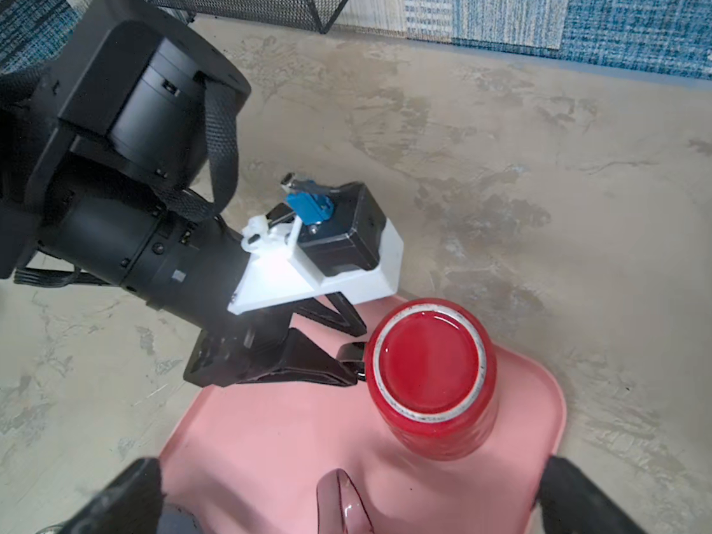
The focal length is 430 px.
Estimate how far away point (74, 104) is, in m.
0.17
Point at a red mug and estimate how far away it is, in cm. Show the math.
Location: (428, 358)
Edges: (366, 379), (495, 379)
Apparent span = 495 - 366 = 129 px
True span: about 7.8 cm
Distance from the camera = focal length * true span / apparent span = 430 * 7.8 / 129 = 26.0 cm
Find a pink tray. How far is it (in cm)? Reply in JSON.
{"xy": [250, 451], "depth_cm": 35.2}
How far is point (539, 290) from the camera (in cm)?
36.0
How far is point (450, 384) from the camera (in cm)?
25.7
